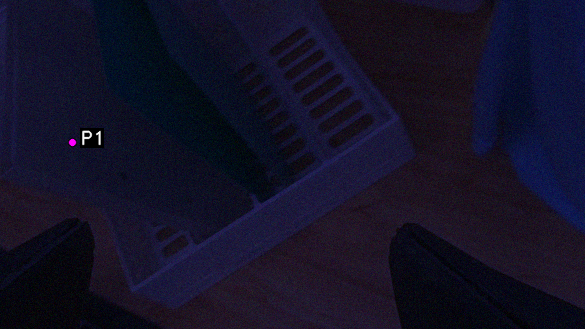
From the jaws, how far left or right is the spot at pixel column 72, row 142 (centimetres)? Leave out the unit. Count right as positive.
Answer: -14.2
